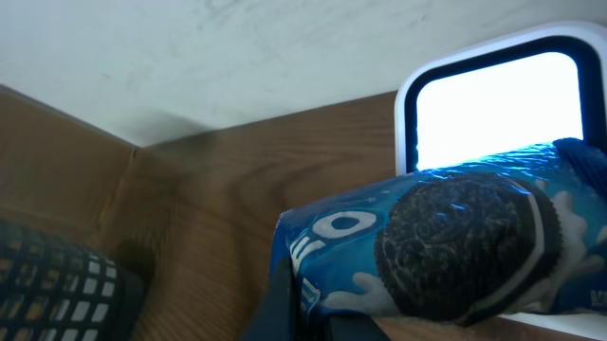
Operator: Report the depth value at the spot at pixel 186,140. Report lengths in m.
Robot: 0.561
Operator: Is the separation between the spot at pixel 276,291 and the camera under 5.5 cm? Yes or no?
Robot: no
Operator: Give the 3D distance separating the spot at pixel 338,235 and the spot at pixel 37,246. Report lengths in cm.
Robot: 46.0
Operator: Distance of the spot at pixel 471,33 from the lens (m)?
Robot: 0.194
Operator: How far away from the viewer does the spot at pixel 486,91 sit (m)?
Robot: 0.130
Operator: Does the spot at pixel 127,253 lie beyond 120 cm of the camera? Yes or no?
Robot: no
